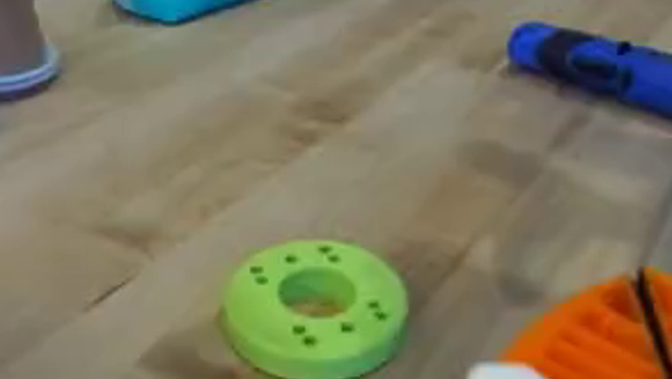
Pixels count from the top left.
d(the spot at pixel (251, 40), the screwdriver at (641, 74)) (centimeters) ... 30.6
depth at the screwdriver at (641, 74) (centimeters) ... 60.5
distance from camera to the spot at pixel (606, 196) (centimeters) ... 52.5
